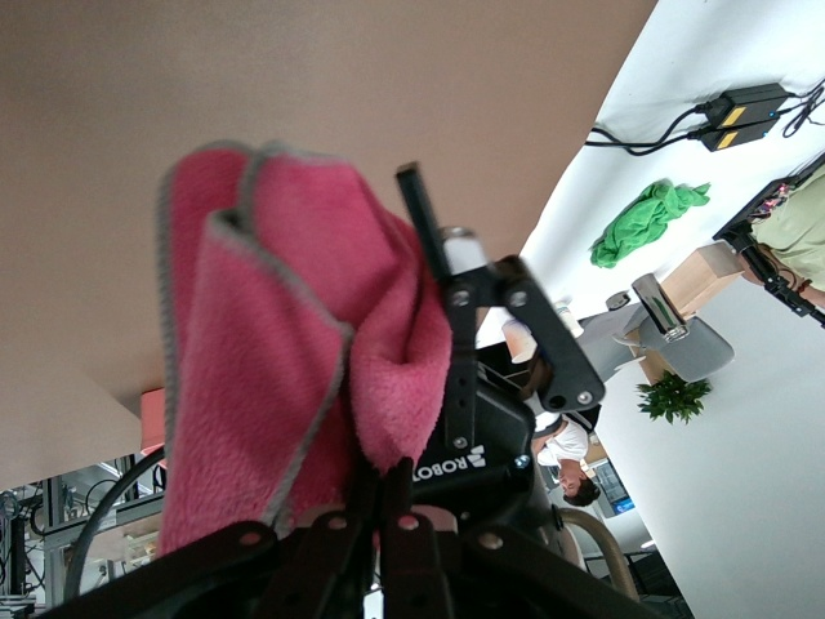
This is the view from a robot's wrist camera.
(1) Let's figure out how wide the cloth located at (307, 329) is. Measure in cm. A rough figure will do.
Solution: 9 cm
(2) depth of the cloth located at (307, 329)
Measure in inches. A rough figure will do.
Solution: 6 in
